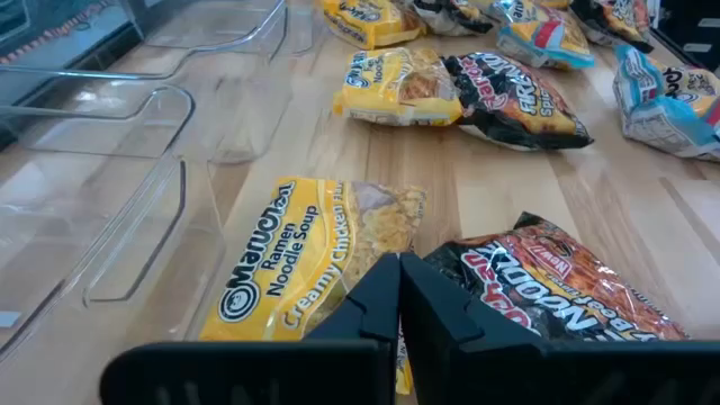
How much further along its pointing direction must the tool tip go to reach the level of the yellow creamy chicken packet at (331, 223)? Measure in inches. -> 4.5 in.
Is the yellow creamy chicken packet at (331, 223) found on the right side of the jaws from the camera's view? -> Nope.
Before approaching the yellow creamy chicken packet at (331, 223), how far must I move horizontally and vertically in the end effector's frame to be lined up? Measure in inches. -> Left 1.2 in, then down 1.3 in.
